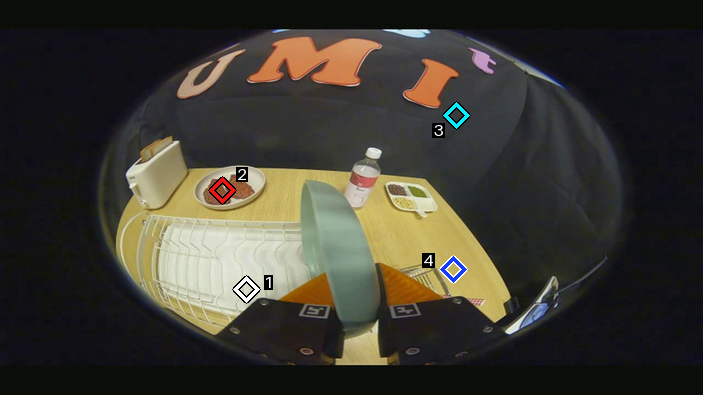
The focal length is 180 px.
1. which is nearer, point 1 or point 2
point 1
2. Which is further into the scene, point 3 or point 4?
point 3
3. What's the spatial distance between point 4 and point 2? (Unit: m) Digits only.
0.631
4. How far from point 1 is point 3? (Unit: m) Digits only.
0.885
